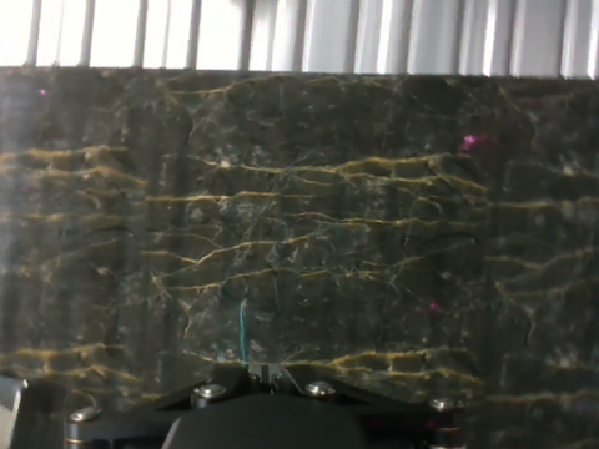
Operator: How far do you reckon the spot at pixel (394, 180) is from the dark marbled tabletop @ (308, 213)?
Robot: Roughly 71 mm
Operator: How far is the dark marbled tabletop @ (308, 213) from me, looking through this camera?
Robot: Roughly 431 mm
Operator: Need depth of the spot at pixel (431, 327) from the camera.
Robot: Roughly 435 mm
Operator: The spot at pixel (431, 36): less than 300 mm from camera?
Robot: No
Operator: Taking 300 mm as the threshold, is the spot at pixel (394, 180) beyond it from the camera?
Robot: Yes
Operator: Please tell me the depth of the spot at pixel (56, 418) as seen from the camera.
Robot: Roughly 421 mm
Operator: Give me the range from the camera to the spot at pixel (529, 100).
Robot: Roughly 438 mm
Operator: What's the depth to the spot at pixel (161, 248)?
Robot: Roughly 425 mm
